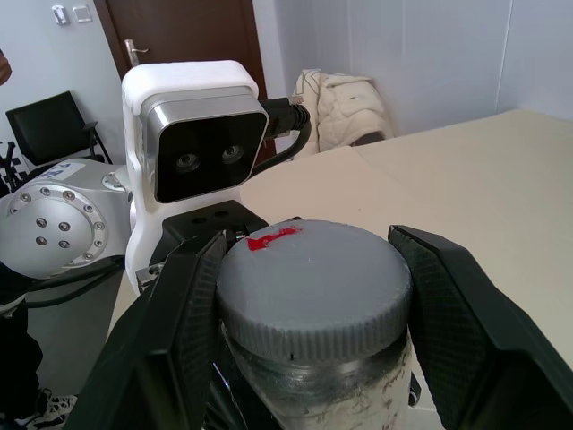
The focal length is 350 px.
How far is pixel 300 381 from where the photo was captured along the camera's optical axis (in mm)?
74

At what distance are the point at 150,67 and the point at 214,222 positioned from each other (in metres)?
0.062

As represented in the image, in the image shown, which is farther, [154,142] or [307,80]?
[307,80]

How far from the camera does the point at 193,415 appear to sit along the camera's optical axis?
0.210ft

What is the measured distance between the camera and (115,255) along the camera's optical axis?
224mm

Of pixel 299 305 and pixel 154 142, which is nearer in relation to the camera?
pixel 299 305

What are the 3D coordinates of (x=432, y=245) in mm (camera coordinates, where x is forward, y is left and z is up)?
(78, -34, -8)

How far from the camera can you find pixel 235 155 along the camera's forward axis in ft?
0.450

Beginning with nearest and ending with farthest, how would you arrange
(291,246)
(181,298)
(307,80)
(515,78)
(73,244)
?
(181,298)
(291,246)
(73,244)
(515,78)
(307,80)

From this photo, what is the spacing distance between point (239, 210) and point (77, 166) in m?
0.128

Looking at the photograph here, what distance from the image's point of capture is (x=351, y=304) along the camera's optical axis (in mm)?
74

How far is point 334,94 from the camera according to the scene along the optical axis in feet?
3.566

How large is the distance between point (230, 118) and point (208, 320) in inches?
2.66

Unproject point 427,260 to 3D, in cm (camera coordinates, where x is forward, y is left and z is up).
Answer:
(7.8, -3.3, -1.1)

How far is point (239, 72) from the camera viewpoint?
0.128 meters

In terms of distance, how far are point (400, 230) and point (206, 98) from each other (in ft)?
0.239

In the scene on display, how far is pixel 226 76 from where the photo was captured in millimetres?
125

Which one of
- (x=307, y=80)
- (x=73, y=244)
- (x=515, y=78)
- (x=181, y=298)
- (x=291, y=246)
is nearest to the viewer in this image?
(x=181, y=298)

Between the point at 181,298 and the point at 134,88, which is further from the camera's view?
the point at 134,88

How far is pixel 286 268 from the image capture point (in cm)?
8.5

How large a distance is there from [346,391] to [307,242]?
38 millimetres

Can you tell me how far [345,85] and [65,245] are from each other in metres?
1.025

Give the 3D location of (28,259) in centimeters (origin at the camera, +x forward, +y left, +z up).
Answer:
(20.8, 15.0, -2.9)
